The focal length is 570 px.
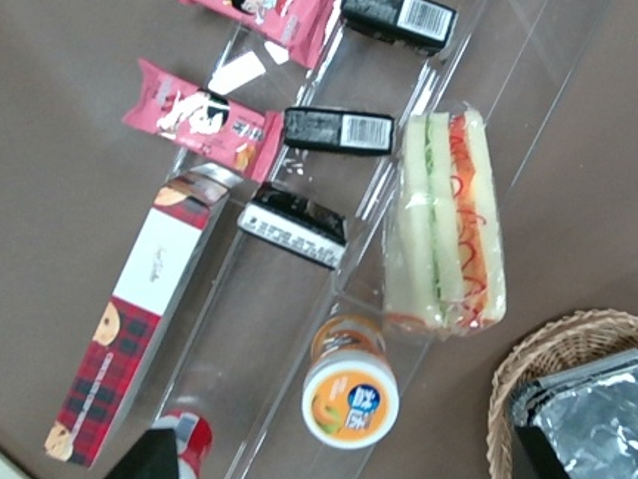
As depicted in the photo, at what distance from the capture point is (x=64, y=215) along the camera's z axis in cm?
54.8

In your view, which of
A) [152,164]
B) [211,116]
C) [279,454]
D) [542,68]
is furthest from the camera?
[279,454]

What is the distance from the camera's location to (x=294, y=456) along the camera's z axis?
1.915 ft

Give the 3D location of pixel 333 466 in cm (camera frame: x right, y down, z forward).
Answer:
(1.5, 23.2, 58.4)

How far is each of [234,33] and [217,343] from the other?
0.942 feet

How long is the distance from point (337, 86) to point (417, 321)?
282 mm

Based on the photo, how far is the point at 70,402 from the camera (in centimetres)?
46.1

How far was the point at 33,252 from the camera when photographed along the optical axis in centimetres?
55.6

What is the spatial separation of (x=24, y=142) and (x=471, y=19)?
0.413m

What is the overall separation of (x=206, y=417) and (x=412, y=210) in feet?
1.198

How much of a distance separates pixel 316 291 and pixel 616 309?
11.73 inches

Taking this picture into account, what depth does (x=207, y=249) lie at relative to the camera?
541mm

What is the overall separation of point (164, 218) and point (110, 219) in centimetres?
14.3

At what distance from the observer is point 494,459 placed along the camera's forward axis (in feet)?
1.674

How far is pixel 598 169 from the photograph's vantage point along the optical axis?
51.0cm

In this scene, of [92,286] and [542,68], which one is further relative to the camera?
[92,286]

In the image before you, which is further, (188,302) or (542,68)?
(188,302)

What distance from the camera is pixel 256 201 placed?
38.8 cm

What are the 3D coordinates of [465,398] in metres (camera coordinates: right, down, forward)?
(0.149, 0.161, 0.564)

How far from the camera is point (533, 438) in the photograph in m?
0.123

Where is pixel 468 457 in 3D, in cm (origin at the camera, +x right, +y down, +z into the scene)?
(15.5, 22.6, 57.6)

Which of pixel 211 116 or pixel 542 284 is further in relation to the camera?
pixel 542 284

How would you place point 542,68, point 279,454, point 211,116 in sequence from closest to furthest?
point 211,116
point 542,68
point 279,454
